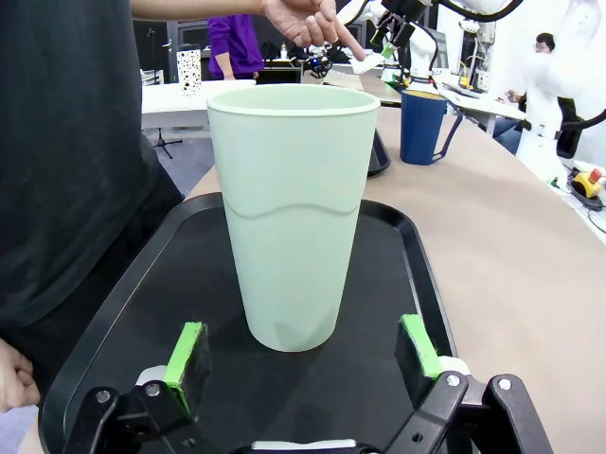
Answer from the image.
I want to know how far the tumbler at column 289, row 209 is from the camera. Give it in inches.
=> Around 6.1 in.
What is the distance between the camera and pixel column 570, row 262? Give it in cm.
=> Around 31.3 cm.
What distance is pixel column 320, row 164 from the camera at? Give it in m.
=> Around 0.143 m.
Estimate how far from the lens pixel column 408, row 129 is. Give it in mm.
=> Around 520 mm.
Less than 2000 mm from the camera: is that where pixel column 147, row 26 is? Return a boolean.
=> False
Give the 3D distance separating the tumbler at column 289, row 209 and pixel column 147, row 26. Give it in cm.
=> Around 504.8 cm.
